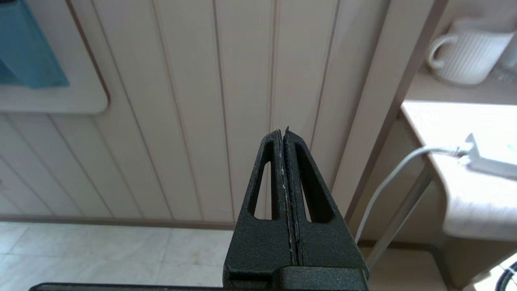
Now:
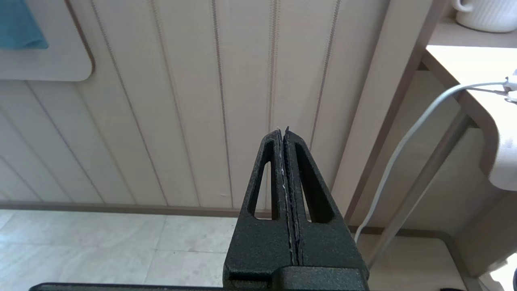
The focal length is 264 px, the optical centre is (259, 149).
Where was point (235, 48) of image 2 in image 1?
[237, 87]
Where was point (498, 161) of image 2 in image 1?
[448, 215]
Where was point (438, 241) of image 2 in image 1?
[426, 254]
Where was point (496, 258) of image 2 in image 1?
[479, 270]
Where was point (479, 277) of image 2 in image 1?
[463, 288]
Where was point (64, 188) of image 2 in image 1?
[76, 204]
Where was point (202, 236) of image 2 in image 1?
[206, 249]
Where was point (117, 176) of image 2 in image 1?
[126, 193]
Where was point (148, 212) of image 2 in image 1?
[155, 226]
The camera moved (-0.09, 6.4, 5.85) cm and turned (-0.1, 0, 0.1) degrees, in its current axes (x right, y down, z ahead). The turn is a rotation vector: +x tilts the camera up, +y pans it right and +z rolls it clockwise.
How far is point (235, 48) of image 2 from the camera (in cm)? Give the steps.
In image 1: (237, 87)
Lens distortion: small
With the camera's turn undone = (237, 87) rotated by (0.1, 0, -0.1) degrees = (237, 87)
Disparity in y = 87 - 48 = 39 px
Pixels from centre = 87 - 149 = -62 px
Depth = (focal length * move down - pixels from centre * move ahead) / disparity = (264 * 6.4 - (-62) * 5.85) / 39 = (1689.6 - (-362.7)) / 39 = 2052.3 / 39 = 52.6 cm
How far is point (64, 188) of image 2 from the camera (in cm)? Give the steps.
In image 1: (76, 204)
Lens distortion: small
With the camera's turn undone = (76, 204) rotated by (0.1, 0, -0.1) degrees = (76, 204)
Disparity in y = 204 - 188 = 16 px
Pixels from centre = 204 - 149 = 55 px
Depth = (focal length * move down - pixels from centre * move ahead) / disparity = (264 * 6.4 - 55 * 5.85) / 16 = (1689.6 - 321.75) / 16 = 1367.85 / 16 = 85.5 cm
